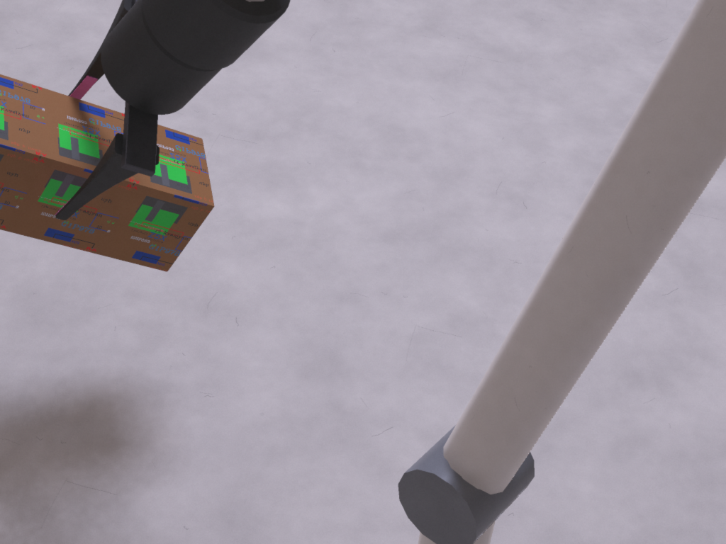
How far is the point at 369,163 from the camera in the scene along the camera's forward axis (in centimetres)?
129.4

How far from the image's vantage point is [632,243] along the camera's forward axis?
1.857ft

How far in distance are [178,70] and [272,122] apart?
61.2 centimetres

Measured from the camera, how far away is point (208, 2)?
674 mm

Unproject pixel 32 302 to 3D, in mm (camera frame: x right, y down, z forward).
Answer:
(-283, 26, 1098)

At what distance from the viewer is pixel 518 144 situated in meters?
1.343

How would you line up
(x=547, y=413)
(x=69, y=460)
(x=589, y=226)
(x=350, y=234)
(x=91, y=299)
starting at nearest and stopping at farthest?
1. (x=589, y=226)
2. (x=547, y=413)
3. (x=69, y=460)
4. (x=91, y=299)
5. (x=350, y=234)

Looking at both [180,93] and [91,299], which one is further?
[91,299]

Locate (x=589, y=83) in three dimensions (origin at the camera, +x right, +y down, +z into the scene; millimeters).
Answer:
(255, -212, 1447)

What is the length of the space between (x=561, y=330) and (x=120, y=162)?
29.4 centimetres

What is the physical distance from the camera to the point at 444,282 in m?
1.164

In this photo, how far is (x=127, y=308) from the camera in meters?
1.103

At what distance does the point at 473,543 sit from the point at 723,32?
1.243 feet

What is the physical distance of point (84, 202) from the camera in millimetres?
821

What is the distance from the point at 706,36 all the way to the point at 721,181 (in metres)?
0.863

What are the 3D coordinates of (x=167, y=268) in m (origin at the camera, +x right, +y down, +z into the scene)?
(-0.140, -0.003, 0.923)

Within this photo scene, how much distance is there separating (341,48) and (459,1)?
7.59 inches

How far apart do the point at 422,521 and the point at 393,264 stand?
455 millimetres

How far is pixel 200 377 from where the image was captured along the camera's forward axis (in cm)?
104.8

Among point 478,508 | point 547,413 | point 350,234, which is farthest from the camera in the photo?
point 350,234

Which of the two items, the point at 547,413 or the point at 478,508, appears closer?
the point at 547,413

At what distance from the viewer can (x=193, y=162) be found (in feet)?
2.967

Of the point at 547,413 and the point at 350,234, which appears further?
the point at 350,234
